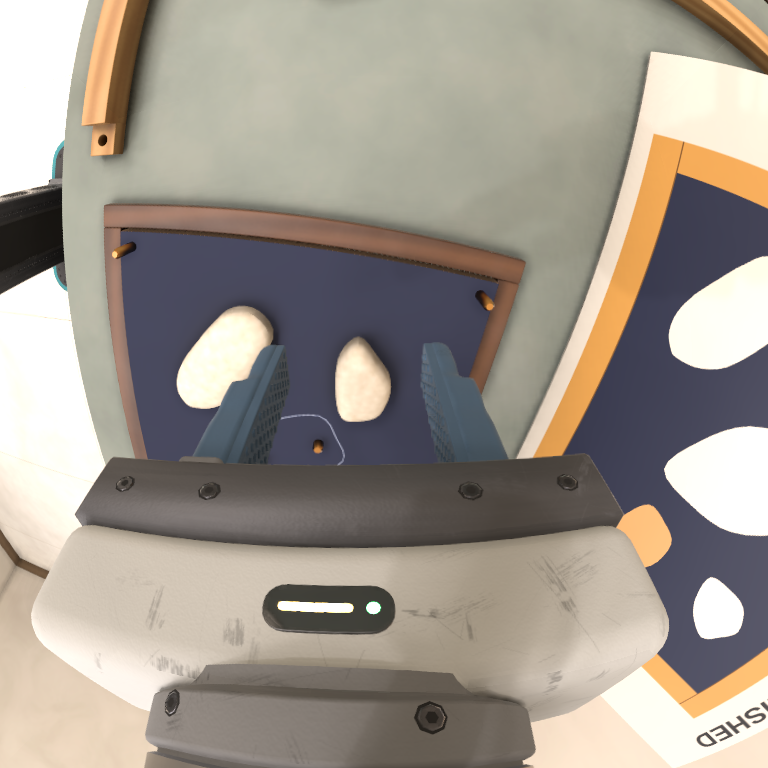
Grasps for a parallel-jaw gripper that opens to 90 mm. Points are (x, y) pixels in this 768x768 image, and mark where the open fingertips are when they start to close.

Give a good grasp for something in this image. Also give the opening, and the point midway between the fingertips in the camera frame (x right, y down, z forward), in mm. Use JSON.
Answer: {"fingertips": [[318, 378], [408, 376]], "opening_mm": 53, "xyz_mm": [-12, -4, 231]}

